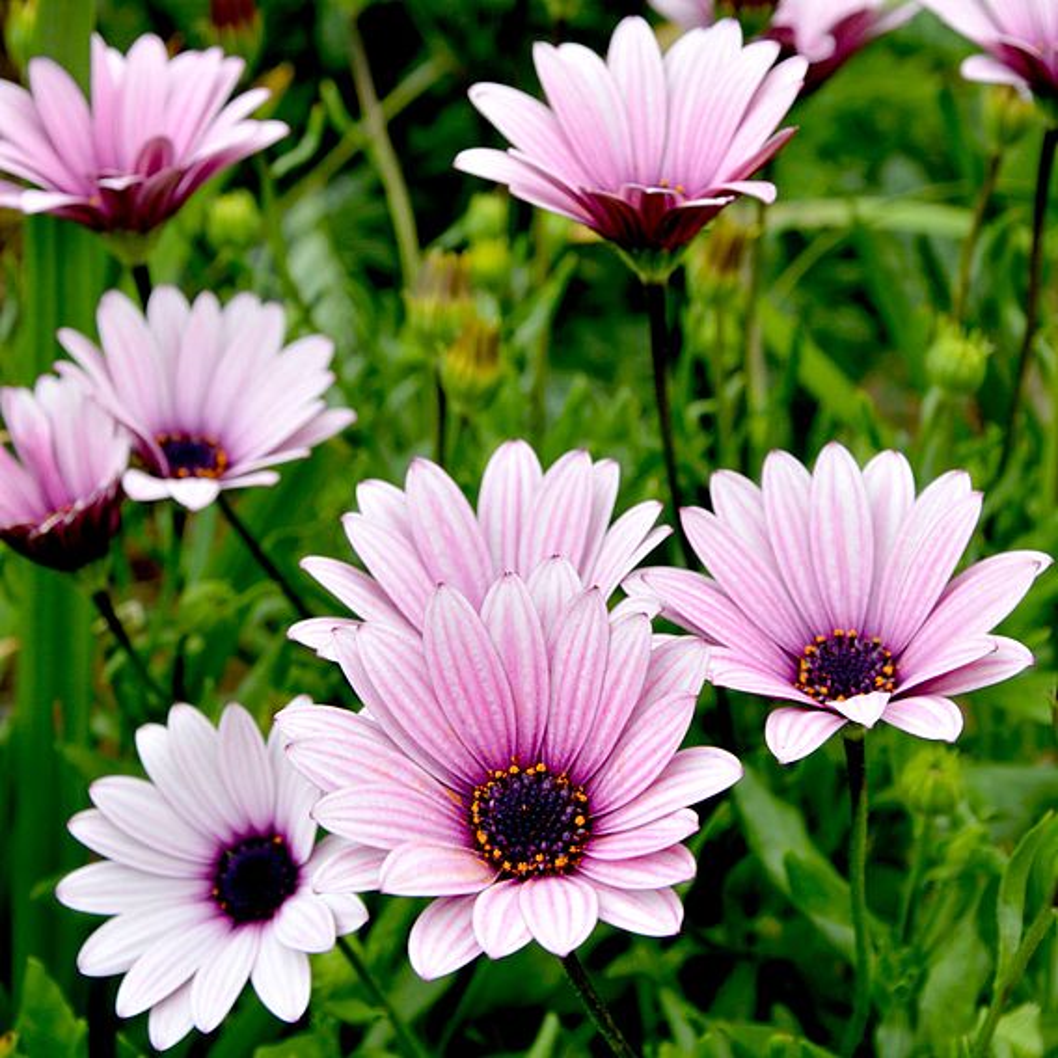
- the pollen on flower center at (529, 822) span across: 0.7in.
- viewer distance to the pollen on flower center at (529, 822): 13.3in.
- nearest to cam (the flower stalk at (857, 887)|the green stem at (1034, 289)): The flower stalk.
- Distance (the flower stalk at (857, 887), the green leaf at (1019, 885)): 0.9in.
